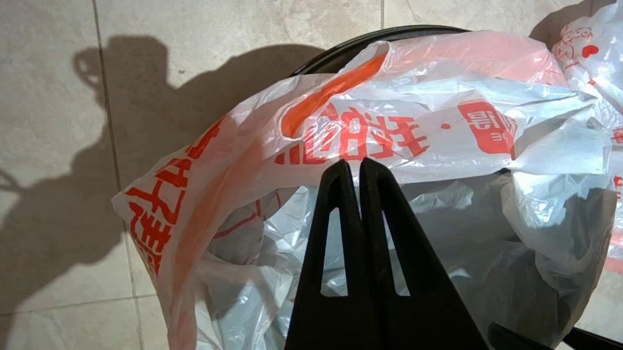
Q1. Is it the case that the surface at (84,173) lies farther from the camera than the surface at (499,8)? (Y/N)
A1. N

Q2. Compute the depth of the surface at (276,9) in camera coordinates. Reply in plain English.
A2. It's 46 cm away.

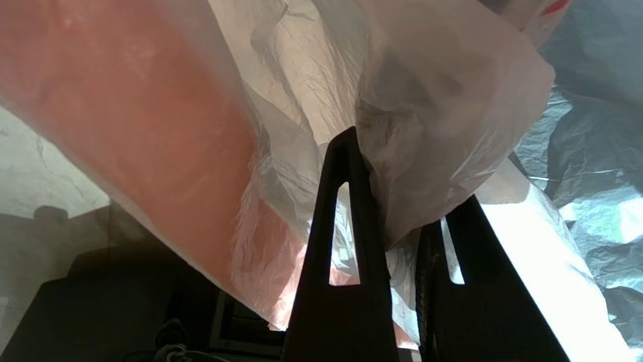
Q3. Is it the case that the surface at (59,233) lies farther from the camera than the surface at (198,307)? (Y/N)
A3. Y

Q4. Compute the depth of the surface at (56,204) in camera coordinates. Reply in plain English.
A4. It's 51 cm away.

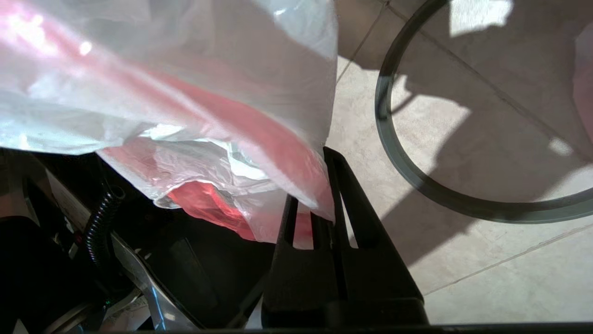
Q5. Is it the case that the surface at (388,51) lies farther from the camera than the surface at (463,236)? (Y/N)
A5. N

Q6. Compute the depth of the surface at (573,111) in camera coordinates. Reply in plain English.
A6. It's 26 cm away.

